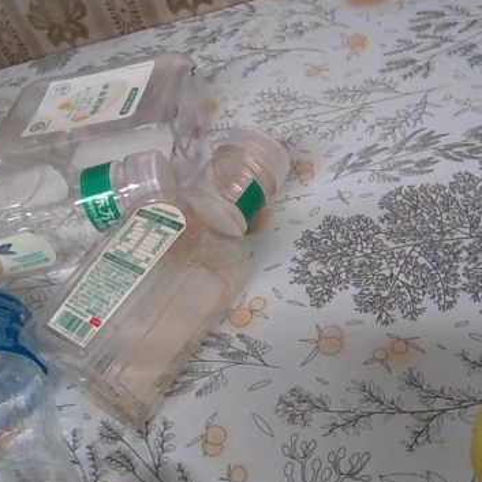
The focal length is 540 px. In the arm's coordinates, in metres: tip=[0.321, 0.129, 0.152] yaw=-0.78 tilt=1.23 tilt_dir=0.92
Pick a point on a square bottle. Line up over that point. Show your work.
Square bottle: at (133, 291)
Where the gripper would land: below the image
Error right in the image ≈ -0.059 m
Error up in the image ≈ 0.101 m
Image right, in the arm's axes = (cos(yaw), sin(yaw)) = (cos(-0.78), sin(-0.78)) = (0.711, -0.703)
Image up, in the arm's axes = (-sin(yaw), cos(yaw)) = (0.703, 0.711)
Move = error right * image right + error up * image up = -0.059 * (0.711, -0.703) + 0.101 * (0.703, 0.711) = (0.029, 0.113) m
Target = tip + move = (0.321, 0.129) + (0.029, 0.113) = (0.350, 0.242) m
Distance to move = sqrt(0.029^2 + 0.113^2) = 0.117 m
Lined up before the move (within 0.02 m)? 0.117 >= 0.02, so no
